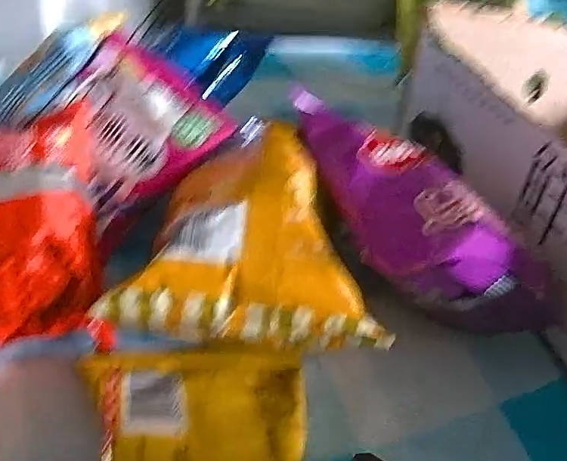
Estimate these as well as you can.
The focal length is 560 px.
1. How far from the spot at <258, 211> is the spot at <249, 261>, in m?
Roughly 0.016 m in a straight line.
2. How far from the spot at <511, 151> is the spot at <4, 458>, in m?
Roughly 0.206 m in a straight line.
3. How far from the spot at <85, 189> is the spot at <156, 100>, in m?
Roughly 0.047 m in a straight line.
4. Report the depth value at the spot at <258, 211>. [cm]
It's 15.8 cm away.
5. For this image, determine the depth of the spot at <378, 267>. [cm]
The depth is 15.9 cm.
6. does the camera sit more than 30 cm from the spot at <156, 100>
No
